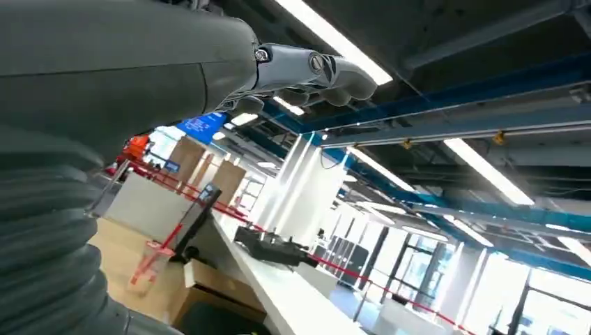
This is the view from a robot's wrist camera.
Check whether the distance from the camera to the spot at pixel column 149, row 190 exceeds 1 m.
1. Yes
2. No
1. Yes
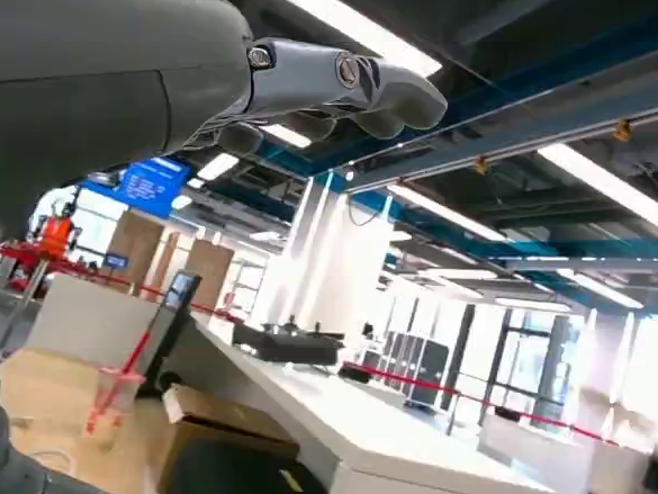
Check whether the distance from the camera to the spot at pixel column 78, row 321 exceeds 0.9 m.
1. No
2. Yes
2. Yes
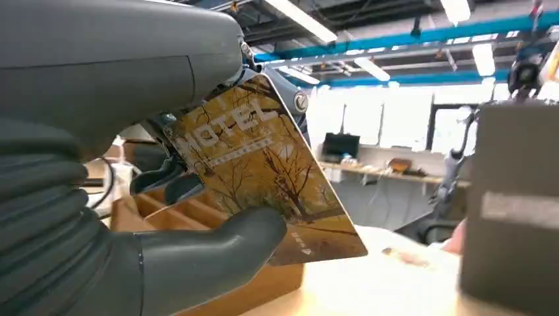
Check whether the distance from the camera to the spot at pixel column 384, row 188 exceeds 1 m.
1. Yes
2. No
1. Yes
